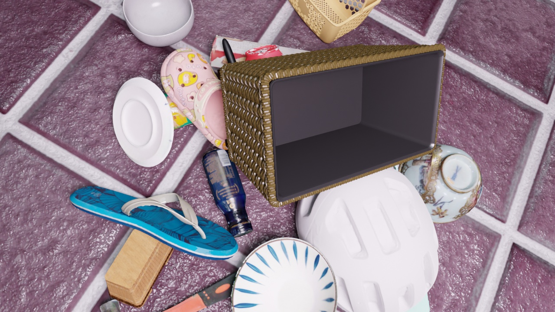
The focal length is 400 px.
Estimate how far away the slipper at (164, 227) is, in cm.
66.0
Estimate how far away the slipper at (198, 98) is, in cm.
67.7
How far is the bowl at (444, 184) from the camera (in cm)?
75.3
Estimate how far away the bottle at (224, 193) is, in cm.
71.2
